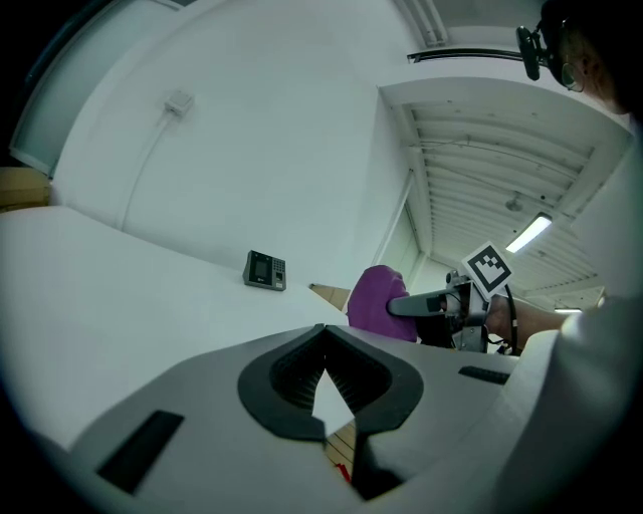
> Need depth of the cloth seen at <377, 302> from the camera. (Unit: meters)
0.235 m
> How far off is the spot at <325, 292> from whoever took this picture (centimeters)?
127.0 cm
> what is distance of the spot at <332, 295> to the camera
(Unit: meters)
1.368 m
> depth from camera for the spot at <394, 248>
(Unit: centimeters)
270.3 cm
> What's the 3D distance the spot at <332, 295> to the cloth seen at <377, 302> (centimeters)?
117.1 cm
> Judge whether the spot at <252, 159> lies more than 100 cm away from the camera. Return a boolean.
False
